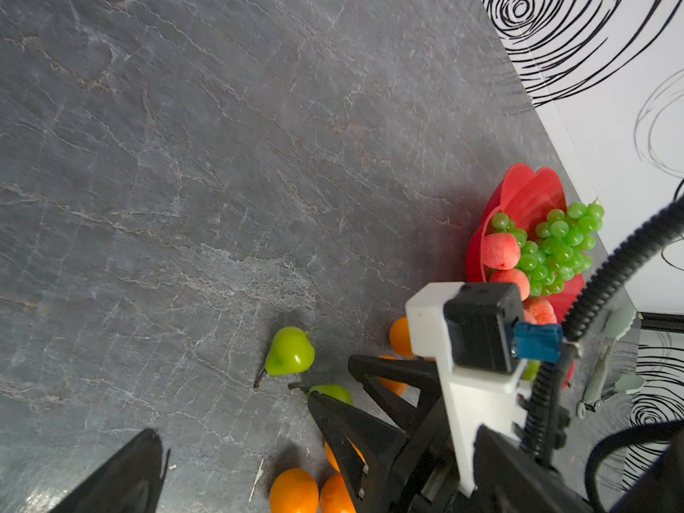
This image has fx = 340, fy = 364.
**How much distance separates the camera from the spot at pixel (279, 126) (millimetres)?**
247 mm

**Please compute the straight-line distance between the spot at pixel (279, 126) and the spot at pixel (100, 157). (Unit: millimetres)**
119 mm

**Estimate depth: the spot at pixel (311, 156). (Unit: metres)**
0.264 m

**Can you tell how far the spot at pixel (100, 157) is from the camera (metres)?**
0.175 m

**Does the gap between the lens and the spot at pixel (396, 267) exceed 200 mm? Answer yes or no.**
Yes

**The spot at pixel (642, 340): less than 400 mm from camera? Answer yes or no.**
No

